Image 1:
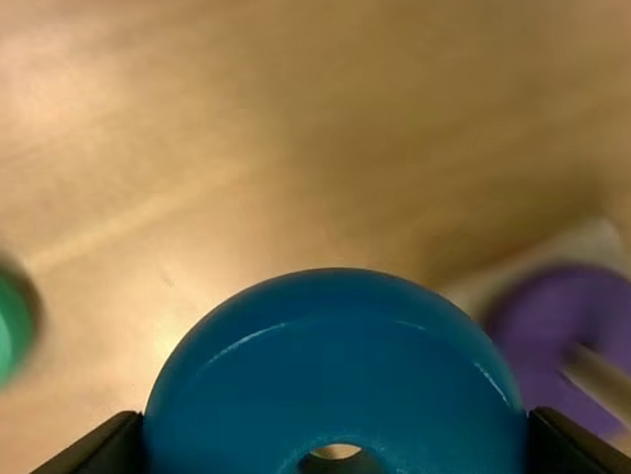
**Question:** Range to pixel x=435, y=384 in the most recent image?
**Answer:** 80 millimetres.

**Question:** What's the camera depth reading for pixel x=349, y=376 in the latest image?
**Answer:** 79 millimetres.

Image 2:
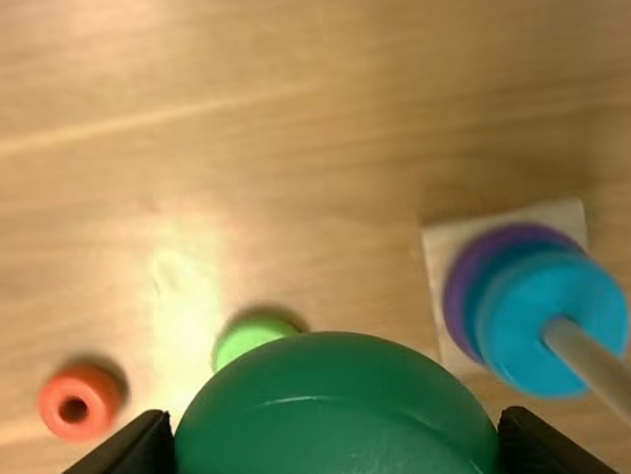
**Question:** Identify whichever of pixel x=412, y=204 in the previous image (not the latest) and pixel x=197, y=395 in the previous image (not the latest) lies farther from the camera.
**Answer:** Pixel x=412, y=204 in the previous image (not the latest).

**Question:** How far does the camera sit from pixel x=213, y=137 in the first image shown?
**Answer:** 220 millimetres.

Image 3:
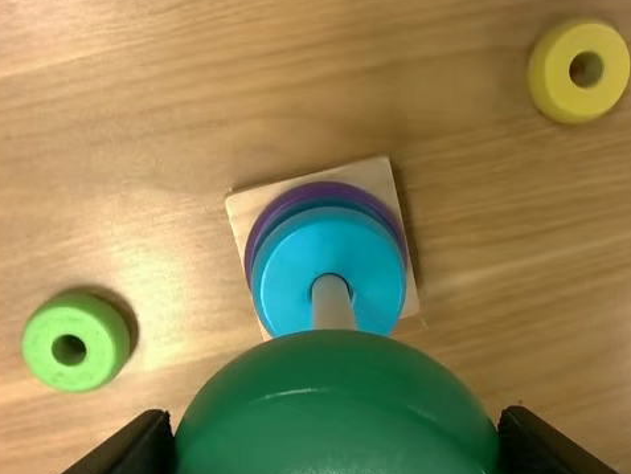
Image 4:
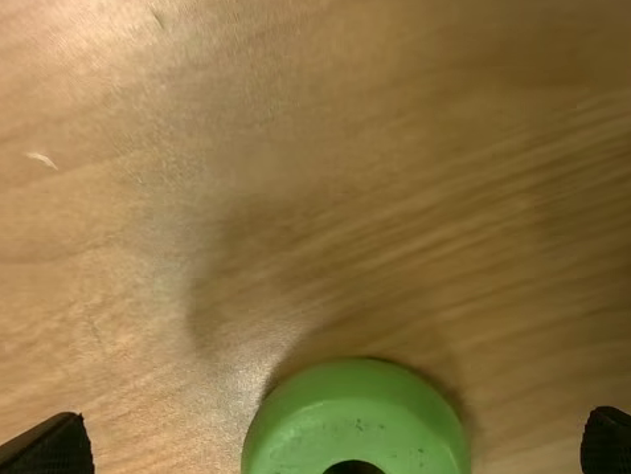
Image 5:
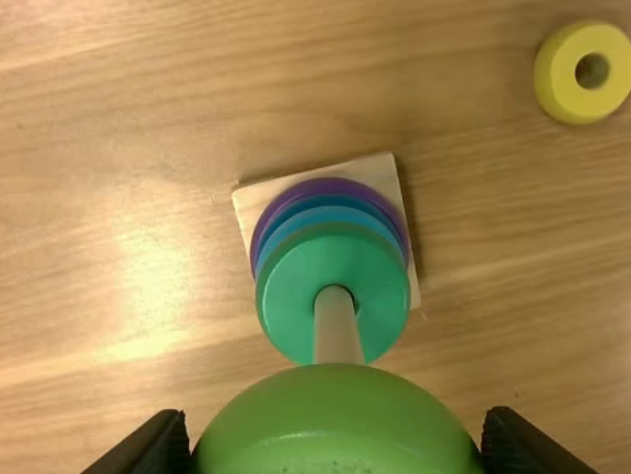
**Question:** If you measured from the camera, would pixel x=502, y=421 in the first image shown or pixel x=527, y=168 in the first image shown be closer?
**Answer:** Pixel x=502, y=421 in the first image shown.

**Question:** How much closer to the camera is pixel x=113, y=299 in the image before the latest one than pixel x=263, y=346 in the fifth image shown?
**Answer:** 175 millimetres.

